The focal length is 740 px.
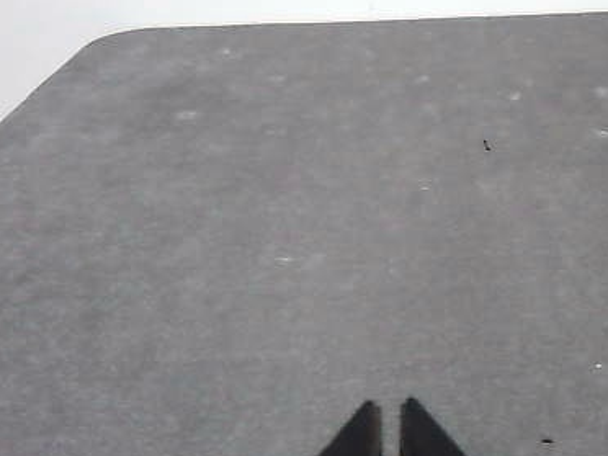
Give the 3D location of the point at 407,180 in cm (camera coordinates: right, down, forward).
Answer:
(6.2, -2.9, 44.3)

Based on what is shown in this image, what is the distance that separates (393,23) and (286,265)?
1.333ft

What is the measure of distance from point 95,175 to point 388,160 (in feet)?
0.605

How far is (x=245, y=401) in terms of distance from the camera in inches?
11.80

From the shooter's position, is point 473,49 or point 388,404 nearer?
point 388,404

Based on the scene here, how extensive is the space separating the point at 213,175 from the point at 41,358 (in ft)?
0.561

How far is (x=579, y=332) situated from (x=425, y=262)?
8.7 cm

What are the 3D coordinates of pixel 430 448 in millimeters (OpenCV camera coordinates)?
(17, 30, 100)

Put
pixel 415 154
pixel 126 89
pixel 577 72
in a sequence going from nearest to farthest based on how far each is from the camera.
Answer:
pixel 415 154 → pixel 577 72 → pixel 126 89

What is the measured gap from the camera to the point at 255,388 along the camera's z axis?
0.306m

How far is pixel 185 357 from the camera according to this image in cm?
32.7

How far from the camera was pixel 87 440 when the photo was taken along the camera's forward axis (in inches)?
11.55

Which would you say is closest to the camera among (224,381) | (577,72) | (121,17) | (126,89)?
(224,381)

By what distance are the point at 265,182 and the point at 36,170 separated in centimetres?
15.3

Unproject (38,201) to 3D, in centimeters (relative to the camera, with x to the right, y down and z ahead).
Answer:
(-15.6, -1.5, 46.5)

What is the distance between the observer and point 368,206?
42.1 centimetres

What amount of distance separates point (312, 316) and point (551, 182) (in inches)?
6.97

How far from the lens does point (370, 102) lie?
0.553 m

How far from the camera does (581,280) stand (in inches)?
13.49

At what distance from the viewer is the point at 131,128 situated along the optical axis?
549mm

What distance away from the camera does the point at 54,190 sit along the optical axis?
476mm

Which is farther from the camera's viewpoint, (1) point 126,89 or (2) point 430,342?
(1) point 126,89
